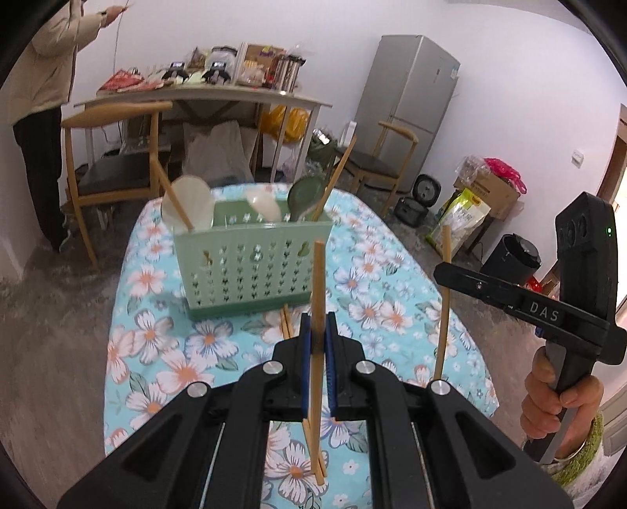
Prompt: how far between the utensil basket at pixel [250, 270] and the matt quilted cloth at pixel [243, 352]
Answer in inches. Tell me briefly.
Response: Approximately 4 in.

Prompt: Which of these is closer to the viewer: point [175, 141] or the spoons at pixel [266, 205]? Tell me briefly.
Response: That would be the spoons at pixel [266, 205].

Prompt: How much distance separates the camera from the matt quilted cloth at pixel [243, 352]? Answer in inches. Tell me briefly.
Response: I'd say 11 in.

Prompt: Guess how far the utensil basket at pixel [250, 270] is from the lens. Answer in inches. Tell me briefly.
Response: Maybe 11 in.

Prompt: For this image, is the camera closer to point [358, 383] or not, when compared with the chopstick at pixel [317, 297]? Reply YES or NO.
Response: YES

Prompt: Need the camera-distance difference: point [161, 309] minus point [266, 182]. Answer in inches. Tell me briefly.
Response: Looks like -56 in.

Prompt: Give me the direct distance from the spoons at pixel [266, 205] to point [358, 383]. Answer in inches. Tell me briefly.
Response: ~9 in

